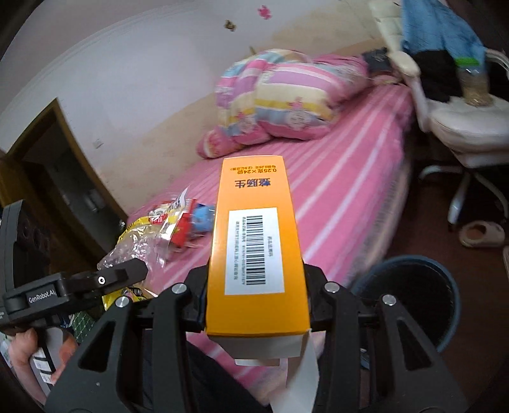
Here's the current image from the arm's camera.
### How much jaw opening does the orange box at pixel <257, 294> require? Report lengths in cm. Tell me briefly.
To fit around the orange box at pixel <257, 294>, the fingers should spread 4.2 cm.

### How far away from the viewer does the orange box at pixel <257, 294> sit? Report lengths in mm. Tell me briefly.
Looking through the camera, the orange box at pixel <257, 294> is about 74 mm away.

